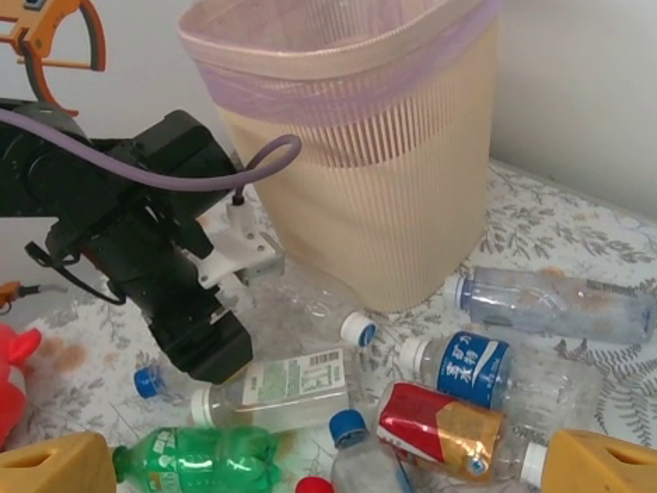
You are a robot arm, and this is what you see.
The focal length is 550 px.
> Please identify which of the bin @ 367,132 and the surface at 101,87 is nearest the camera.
The closer one is the bin @ 367,132.
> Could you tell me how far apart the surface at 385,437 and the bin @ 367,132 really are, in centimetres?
Roughly 24.1 cm in a straight line.
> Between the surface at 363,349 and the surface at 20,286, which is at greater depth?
The surface at 20,286 lies farther out.
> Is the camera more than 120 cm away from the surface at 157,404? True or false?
False
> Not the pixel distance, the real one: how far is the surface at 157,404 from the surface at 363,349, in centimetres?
I get 21.9 cm.
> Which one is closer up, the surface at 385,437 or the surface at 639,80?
The surface at 385,437.
